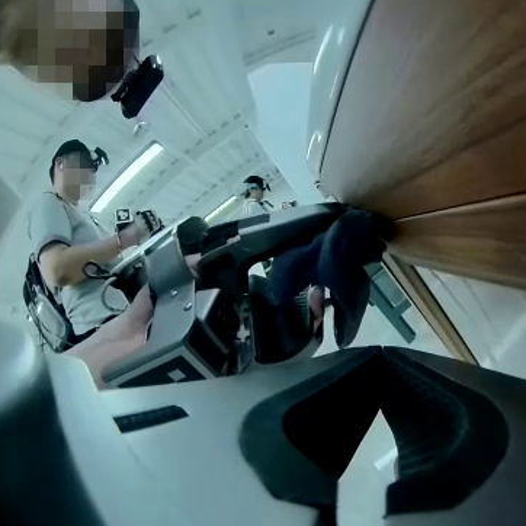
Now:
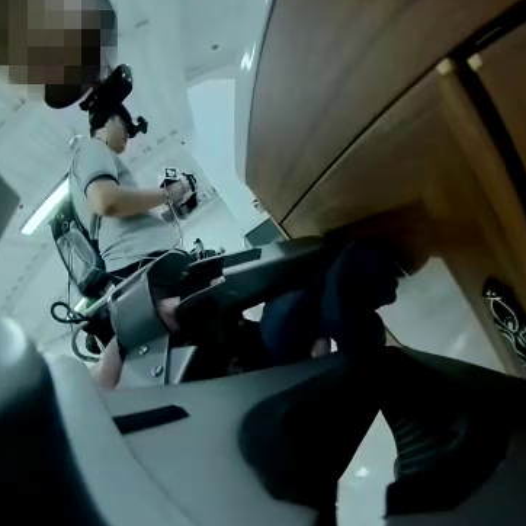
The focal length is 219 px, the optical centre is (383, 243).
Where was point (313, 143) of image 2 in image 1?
[474, 150]
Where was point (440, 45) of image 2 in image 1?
moved
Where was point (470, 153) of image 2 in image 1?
moved
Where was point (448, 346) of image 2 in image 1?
out of view
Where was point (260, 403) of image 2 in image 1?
on the gripper
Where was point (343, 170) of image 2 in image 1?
out of view
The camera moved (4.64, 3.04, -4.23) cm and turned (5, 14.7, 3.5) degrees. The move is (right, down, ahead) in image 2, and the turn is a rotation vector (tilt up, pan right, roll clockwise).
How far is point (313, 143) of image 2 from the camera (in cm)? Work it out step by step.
Same point in image 1: (474, 150)
Lens distortion: too large to triangulate
Depth by eye: about 10.8 cm
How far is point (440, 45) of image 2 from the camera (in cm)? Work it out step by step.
Same point in image 1: it moved, so can't triangulate
Depth by eye: about 4.4 cm
